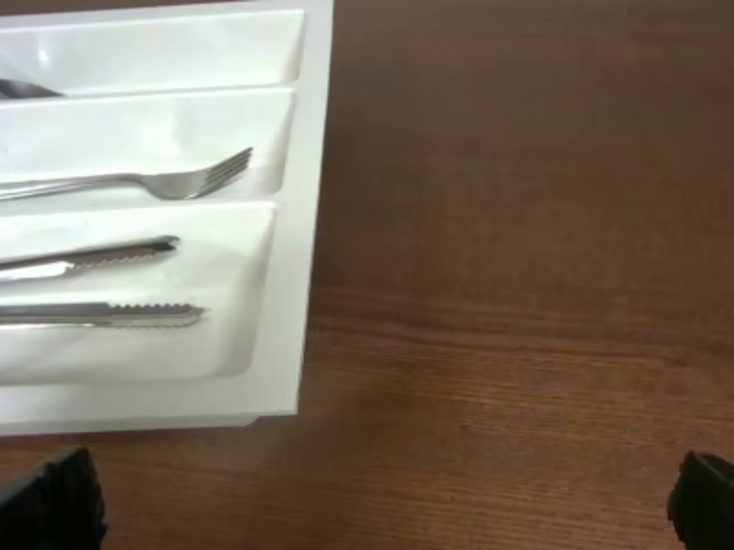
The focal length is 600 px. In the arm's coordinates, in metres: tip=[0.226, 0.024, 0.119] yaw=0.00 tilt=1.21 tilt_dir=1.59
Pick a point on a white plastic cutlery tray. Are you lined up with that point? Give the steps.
White plastic cutlery tray: at (234, 54)
Going straight down, the gripper lands: below the image
Gap right in the image ≈ -0.118 m
Gap up in the image ≈ 0.370 m
Image right, in the arm's axes = (cos(yaw), sin(yaw)) = (cos(0.00), sin(0.00)) = (1.000, 0.000)
Image up, in the arm's axes = (-sin(yaw), cos(yaw)) = (0.000, 1.000)
Move = gap right × image right + gap up × image up = -0.118 × (1.000, 0.000) + 0.370 × (0.000, 1.000) = (-0.118, 0.370) m
Goal = tip + move = (0.226, 0.024) + (-0.118, 0.370) = (0.108, 0.394) m
Length of the move = √((-0.118)² + 0.370²) = 0.388 m
Lined up (within 0.02 m)? 0.388 ≥ 0.02, so no
